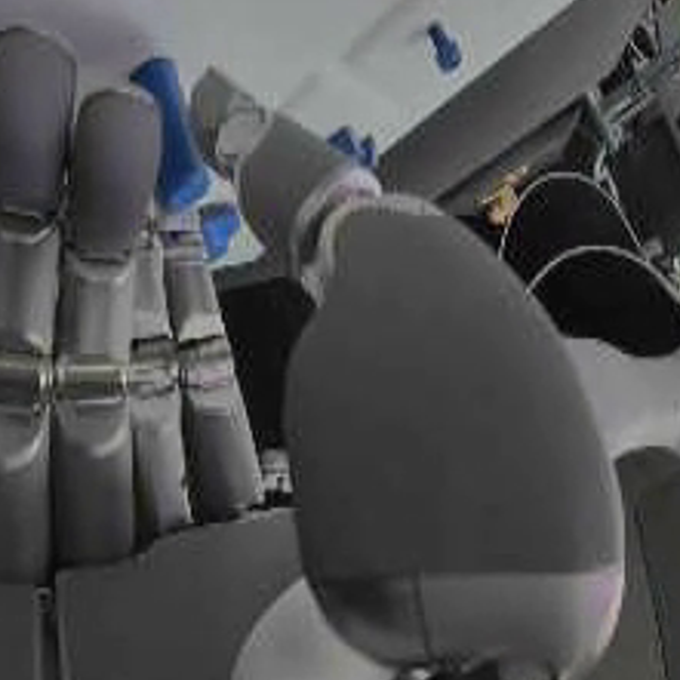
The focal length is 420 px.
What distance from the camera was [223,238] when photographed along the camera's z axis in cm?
26.7

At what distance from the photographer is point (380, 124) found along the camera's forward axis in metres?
0.278

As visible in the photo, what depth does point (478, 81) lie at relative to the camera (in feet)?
1.028

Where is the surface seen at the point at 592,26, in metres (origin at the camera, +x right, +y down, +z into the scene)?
(0.262, -0.234, 0.327)

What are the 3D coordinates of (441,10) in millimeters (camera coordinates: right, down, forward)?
(56, -129, 180)

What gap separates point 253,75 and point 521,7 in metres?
0.184

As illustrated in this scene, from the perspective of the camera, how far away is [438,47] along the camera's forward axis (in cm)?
18.3

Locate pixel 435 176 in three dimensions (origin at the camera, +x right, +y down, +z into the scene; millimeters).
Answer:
(138, -179, 560)

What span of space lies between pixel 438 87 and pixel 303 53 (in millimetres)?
149

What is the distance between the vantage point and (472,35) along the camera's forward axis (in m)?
0.221

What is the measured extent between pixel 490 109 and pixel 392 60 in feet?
0.827

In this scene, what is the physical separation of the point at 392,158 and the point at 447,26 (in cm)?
18.5

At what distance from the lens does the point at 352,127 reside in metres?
0.252

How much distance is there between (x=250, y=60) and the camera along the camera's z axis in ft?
0.483

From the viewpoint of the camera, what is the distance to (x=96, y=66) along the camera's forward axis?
10.1 cm

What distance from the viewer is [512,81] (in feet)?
1.177
